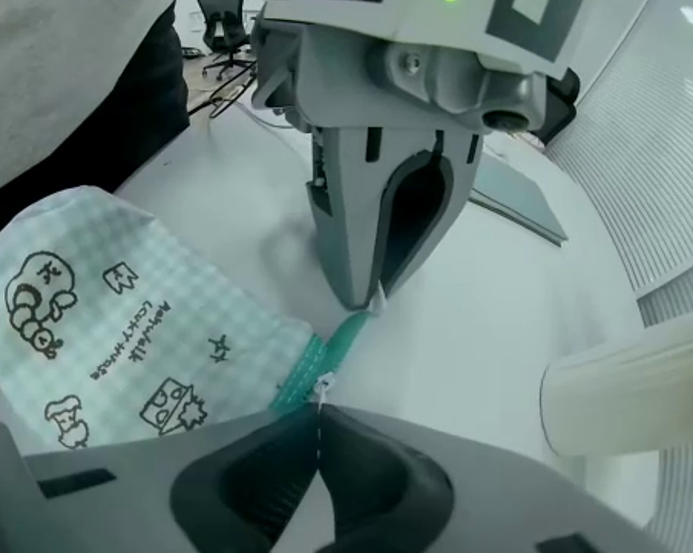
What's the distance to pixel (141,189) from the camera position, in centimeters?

Roughly 15.3 cm.

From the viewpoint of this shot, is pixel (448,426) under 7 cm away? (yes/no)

No.

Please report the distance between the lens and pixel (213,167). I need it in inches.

Roughly 7.2 in.

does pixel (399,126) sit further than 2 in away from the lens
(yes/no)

Yes.

